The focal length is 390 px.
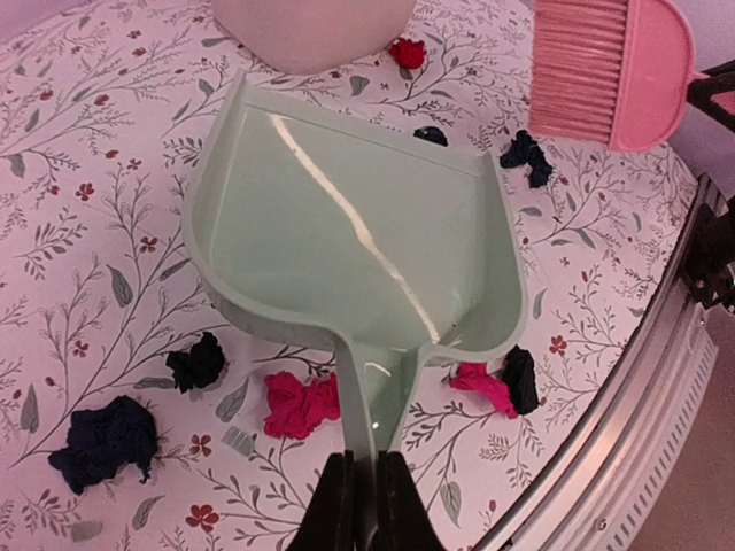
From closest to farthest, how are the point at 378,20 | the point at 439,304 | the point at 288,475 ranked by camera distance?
the point at 439,304, the point at 288,475, the point at 378,20

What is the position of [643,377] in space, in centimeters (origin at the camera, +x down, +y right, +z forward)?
(10.1, 26.4, 29.6)

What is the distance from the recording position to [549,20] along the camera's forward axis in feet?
0.639

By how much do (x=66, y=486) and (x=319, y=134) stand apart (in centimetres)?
26.3

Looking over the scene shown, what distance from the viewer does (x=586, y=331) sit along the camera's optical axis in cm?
29.9

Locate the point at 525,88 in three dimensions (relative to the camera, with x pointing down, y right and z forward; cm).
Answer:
(-22.2, 19.7, 41.7)

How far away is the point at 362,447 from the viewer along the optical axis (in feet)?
0.308

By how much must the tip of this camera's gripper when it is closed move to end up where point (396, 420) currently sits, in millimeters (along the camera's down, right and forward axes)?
(-8, 9, 13)

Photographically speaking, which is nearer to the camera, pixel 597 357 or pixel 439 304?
pixel 439 304

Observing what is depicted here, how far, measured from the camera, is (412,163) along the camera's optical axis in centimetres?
19.3

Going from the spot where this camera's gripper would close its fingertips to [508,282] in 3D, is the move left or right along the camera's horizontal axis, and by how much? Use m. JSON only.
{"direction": "right", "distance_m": 0.062}

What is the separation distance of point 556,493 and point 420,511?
250mm

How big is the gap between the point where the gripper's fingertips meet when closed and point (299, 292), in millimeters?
75

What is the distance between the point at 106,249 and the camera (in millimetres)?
238

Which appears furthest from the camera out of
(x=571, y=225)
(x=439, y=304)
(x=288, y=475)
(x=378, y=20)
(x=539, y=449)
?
(x=571, y=225)

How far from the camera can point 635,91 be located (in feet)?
0.654

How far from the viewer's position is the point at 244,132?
16.8cm

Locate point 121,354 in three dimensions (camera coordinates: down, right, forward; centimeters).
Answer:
(5.4, -15.6, 21.5)

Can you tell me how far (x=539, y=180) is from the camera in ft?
1.129

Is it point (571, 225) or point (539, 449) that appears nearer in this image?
point (539, 449)

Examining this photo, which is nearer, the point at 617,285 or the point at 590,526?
the point at 590,526

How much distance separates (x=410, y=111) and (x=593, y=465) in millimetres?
352

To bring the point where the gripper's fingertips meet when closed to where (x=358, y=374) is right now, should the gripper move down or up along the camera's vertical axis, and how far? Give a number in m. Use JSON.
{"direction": "up", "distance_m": 0.024}

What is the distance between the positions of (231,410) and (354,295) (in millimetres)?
124

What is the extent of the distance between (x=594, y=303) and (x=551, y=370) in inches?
3.37

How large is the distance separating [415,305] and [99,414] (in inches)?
7.84

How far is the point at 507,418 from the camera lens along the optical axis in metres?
0.255
